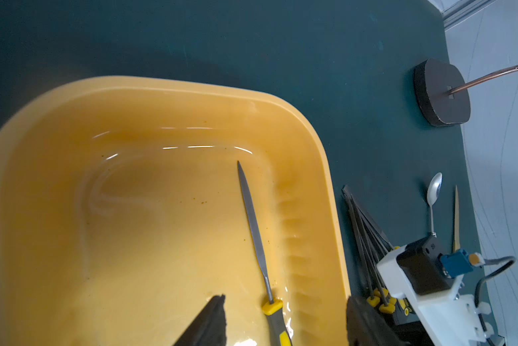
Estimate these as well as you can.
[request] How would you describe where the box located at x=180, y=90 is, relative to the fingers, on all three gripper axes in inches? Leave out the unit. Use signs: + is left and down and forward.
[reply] 2.2, -3.0, 2.4
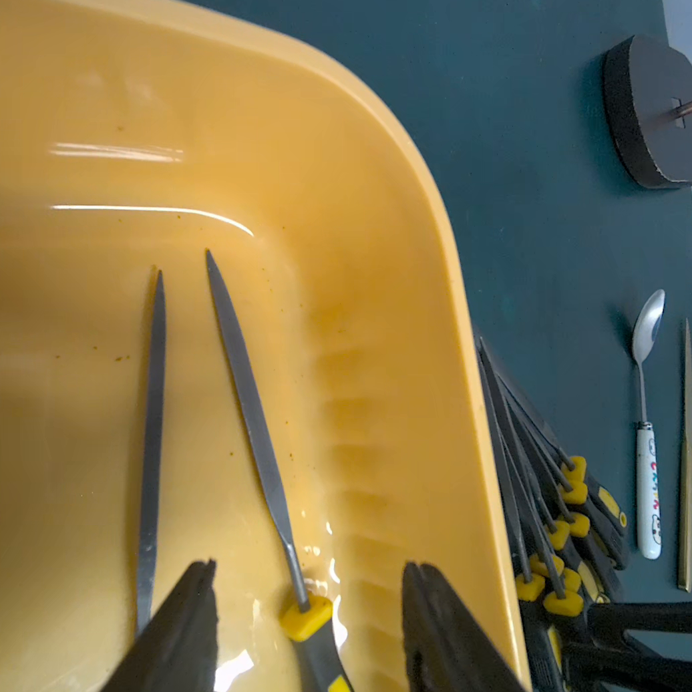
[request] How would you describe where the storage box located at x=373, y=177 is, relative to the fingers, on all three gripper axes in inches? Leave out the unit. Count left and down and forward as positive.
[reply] -0.6, -2.7, 2.5
